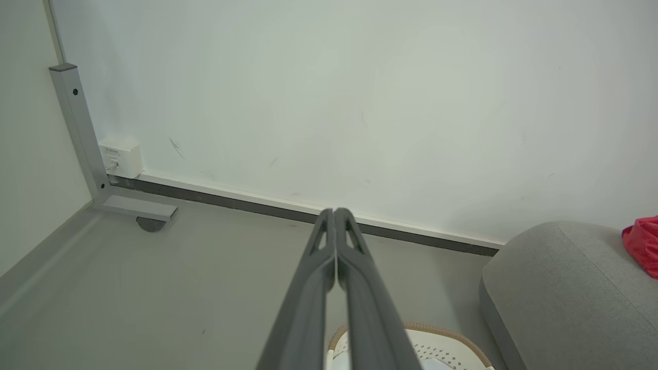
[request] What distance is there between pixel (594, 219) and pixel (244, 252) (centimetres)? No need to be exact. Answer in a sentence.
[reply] A string stretched from pixel (594, 219) to pixel (244, 252) would measure 113 centimetres.
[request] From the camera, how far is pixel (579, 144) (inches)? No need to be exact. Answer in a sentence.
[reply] The depth of pixel (579, 144) is 26 inches.
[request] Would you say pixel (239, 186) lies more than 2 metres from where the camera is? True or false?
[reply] false
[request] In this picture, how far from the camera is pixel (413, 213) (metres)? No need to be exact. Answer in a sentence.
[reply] The camera sees pixel (413, 213) at a depth of 0.80 metres.
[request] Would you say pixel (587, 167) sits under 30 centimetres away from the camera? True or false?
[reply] false
